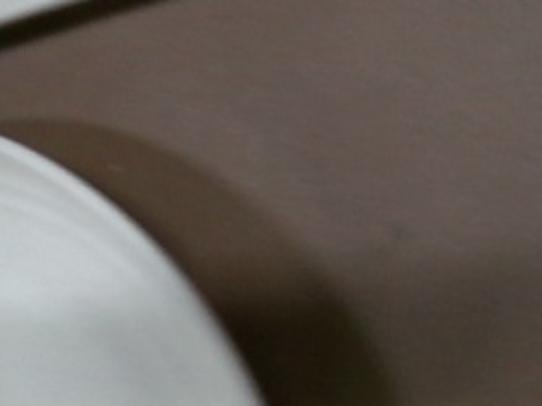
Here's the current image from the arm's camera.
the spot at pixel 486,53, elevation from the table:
0 mm.
